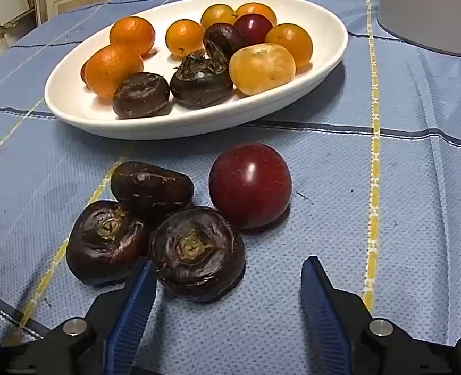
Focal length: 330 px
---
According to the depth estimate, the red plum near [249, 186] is 14.0 centimeters from the camera.
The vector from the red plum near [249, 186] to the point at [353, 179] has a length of 6.8 centimeters.
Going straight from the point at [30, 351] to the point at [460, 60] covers 37.9 centimeters.
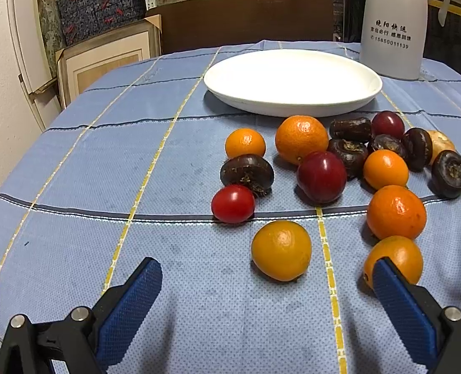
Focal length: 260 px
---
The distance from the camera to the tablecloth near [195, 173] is 24.4 centimeters.
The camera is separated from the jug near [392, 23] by 33.1 centimeters.
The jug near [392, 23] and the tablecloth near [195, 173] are 44.5 centimeters apart.
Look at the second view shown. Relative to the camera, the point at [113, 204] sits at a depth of 22.8 centimeters.
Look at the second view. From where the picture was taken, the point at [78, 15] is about 103.1 centimeters away.
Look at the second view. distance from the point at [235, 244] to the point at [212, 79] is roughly 26.7 centimeters
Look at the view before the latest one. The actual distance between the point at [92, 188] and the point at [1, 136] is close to 16.7 centimeters.
